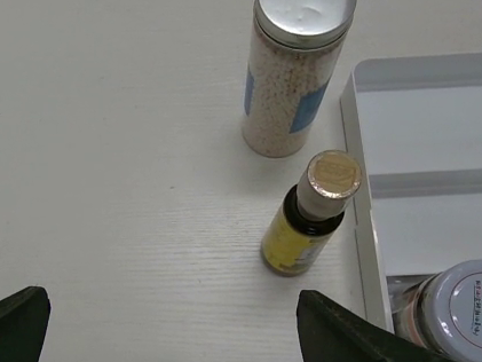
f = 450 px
closest to end effector among the white tray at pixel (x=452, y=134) and the jar at pixel (x=477, y=313): The jar.
